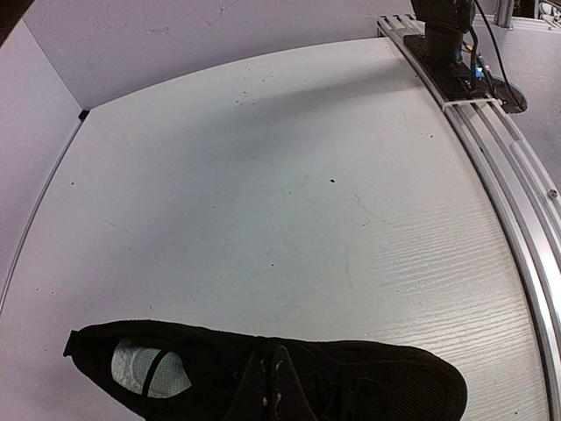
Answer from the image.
Question: Estimate the camera's range to the pale insole. Not visible? Then just say missing.
Answer: Close to 19.3 centimeters.

Question: How far off is the surface at (227, 296) from the surface at (365, 162)?
Answer: That's roughly 21.2 centimeters.

Question: whether the surface at (94, 28) is farther from the viewer than the surface at (202, 141)
Answer: yes

